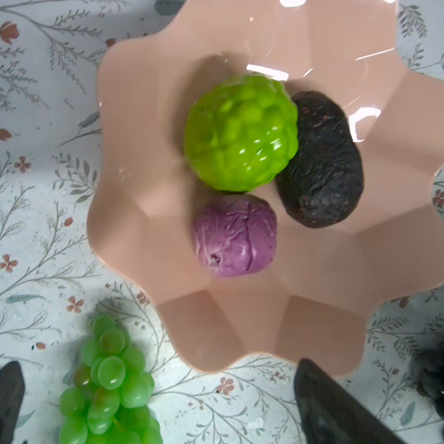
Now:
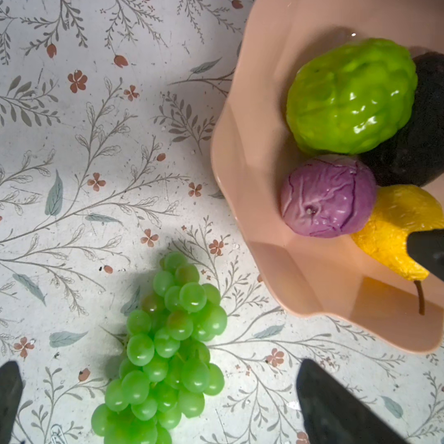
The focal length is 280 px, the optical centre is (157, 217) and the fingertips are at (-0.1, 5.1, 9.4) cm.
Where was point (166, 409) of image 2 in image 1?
out of view
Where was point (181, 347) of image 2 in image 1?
[116, 416]
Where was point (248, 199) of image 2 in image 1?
[154, 256]
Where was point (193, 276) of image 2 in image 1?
[116, 343]
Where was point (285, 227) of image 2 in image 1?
[203, 269]
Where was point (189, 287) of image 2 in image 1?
[106, 362]
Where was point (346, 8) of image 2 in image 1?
[213, 37]
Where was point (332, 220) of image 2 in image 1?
[235, 267]
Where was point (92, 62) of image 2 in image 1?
out of view
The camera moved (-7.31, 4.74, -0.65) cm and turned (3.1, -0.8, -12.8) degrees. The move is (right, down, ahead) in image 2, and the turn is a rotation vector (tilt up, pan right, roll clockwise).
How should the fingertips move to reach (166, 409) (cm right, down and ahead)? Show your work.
Match in image 1: out of view, so can't triangulate
Depth by eye ≈ 19.0 cm
Right of the camera ≈ 0.6 cm
Down from the camera ≈ 12.2 cm
From the fingertips = (right, down, depth) − fingertips = (0.6, 12.2, 19.0) − (-0.1, 5.1, 9.4) = (0.7, 7.1, 9.6) cm
If I closed now, would that point be between the fingertips? no
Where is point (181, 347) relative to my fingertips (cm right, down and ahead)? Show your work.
Match in image 1: (116, 416)
Lens distortion: small
Without the rotation = (116, 416) rotated by (-3.1, 0.8, 12.8) degrees = (72, 425)
Shift in x = 72 − 181 = -109 px
Pixels from centre = 72 − 157 = -85 px
Depth = (focal length × move right − pixels from centre × move ahead) / shift = (280 × (-7.31) − (-85) × (-0.65)) / (-109) = (-2046.8 − 55.25) / (-109) = -2102.05 / (-109) = 19.3 cm
Right of the camera ≈ 1.7 cm
Down from the camera ≈ 8.4 cm
From the fingertips = (right, down, depth) − fingertips = (1.7, 8.4, 19.3) − (-0.1, 5.1, 9.4) = (1.8, 3.3, 9.9) cm
If I closed now, would that point be between the fingertips? no
